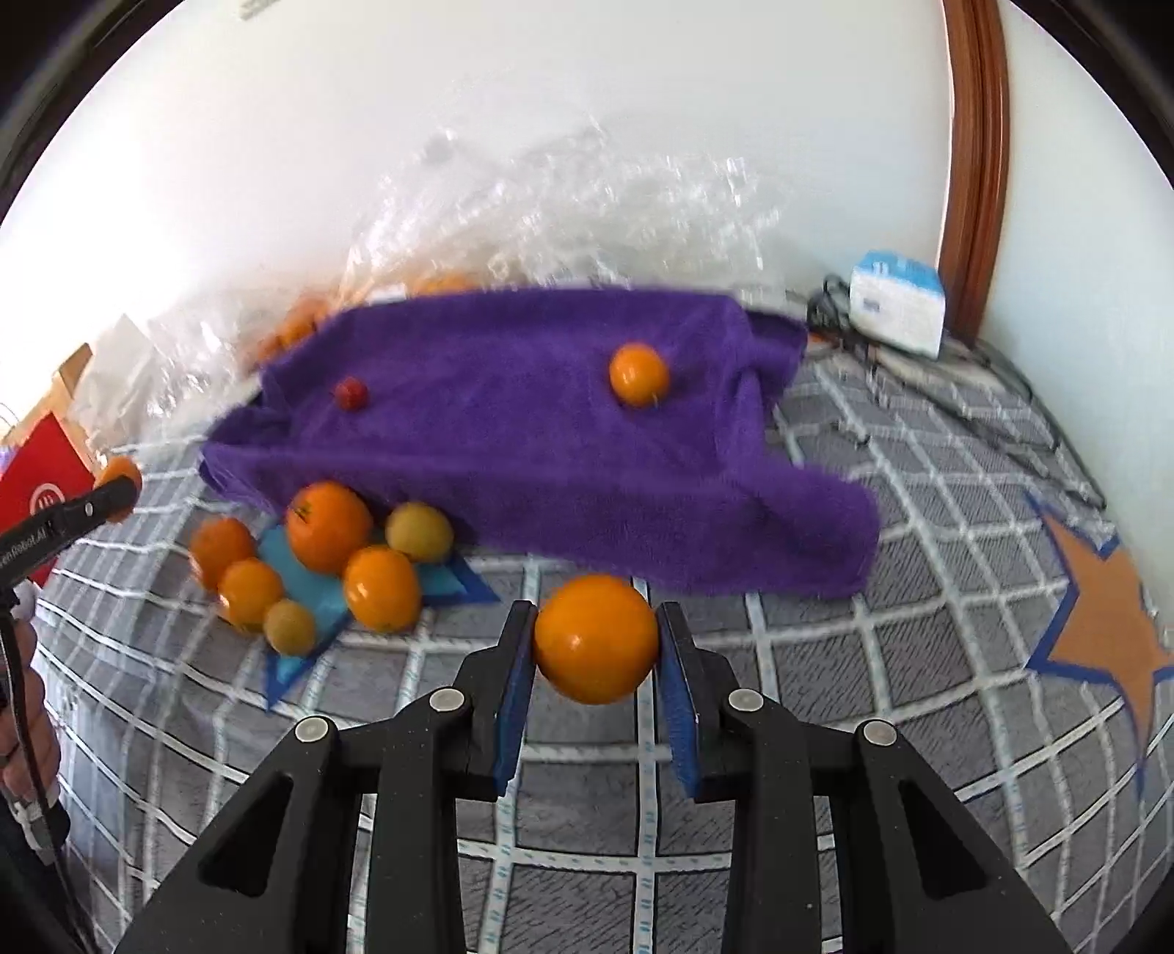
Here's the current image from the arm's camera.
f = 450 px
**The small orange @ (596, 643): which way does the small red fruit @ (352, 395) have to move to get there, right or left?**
right

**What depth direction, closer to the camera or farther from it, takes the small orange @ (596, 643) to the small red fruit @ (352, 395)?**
farther

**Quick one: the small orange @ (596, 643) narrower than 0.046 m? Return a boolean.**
true

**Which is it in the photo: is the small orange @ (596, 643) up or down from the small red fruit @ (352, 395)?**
down

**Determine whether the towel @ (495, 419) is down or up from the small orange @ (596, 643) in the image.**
up

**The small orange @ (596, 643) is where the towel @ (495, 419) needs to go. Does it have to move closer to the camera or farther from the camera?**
closer

